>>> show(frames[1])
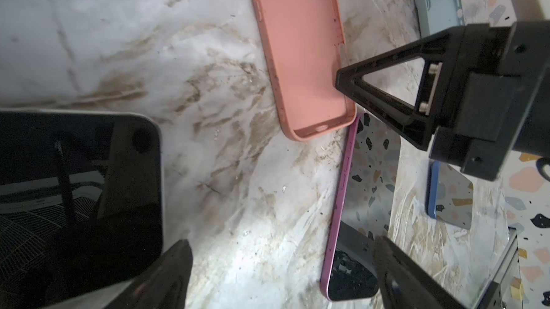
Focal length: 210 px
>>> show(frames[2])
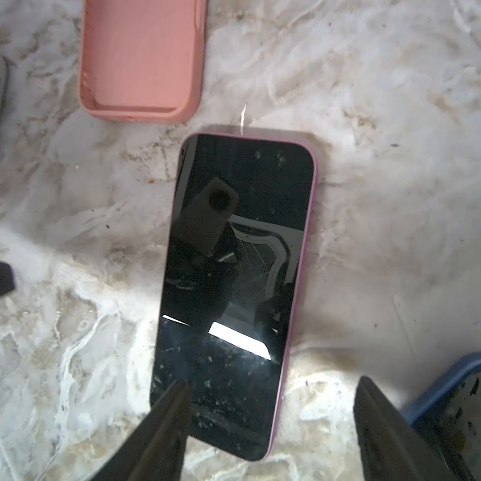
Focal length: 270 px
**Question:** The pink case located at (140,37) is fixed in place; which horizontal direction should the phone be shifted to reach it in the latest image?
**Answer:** Left

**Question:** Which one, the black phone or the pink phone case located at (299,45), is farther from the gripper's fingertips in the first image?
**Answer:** The pink phone case

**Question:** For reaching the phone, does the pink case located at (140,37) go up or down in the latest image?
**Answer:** Down

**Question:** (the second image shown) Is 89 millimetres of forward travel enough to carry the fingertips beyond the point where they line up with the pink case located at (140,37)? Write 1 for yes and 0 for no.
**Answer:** 0

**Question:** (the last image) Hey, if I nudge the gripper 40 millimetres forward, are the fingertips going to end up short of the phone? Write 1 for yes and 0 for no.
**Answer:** 1

